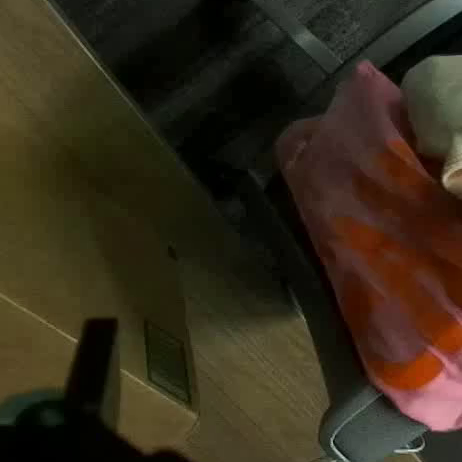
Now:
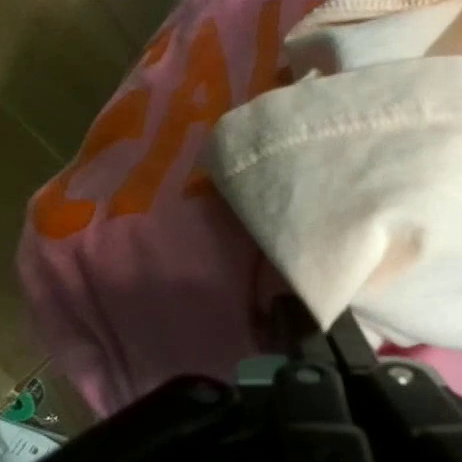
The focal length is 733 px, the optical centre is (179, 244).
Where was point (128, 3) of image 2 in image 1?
[61, 114]
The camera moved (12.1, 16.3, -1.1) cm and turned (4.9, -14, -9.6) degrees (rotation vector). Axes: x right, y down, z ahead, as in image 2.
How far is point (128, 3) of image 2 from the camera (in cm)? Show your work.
Same point in image 1: (61, 114)
Lens distortion: small
Corrected for the turn = (61, 114) rotated by (-4.9, 14, 9.6) degrees = (259, 176)
Disparity in y = 176 - 3 = 173 px
Pixels from centre = 176 - 244 = -68 px
Depth = (focal length * move down - pixels from centre * move ahead) / disparity = (733 * 16.3 - (-68) * (-1.1)) / 173 = (11947.9 - 74.8) / 173 = 11873.1 / 173 = 68.6 cm
